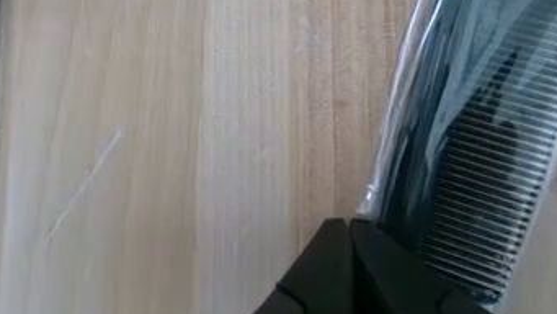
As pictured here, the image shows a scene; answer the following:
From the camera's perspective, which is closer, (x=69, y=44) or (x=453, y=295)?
(x=453, y=295)

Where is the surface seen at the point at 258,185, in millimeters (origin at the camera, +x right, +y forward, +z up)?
(-4, 107, -6)

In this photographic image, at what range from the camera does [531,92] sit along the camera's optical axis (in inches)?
3.70

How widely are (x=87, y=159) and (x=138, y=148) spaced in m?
0.011

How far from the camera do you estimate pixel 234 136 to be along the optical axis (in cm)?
10.7

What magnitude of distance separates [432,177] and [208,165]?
0.144ft

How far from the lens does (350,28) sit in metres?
0.104

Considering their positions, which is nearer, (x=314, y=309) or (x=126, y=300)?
(x=314, y=309)

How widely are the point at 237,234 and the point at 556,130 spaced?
0.209 feet

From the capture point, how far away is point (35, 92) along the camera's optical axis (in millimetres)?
112

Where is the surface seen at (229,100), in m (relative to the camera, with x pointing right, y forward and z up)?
(-0.010, 0.107, 0.011)

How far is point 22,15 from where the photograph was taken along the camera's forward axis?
0.113m

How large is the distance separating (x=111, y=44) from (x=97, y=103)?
12 millimetres

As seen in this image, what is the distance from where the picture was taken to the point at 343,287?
0.248ft

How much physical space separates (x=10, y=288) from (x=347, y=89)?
0.267 ft

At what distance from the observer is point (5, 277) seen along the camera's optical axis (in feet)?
0.372

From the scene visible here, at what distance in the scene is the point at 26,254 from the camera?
4.44 inches

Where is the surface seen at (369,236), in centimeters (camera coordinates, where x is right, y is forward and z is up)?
(1.7, 9.6, -1.4)

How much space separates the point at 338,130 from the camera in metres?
0.105

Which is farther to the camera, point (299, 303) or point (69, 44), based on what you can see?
point (69, 44)

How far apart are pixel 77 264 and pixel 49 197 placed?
0.015 m
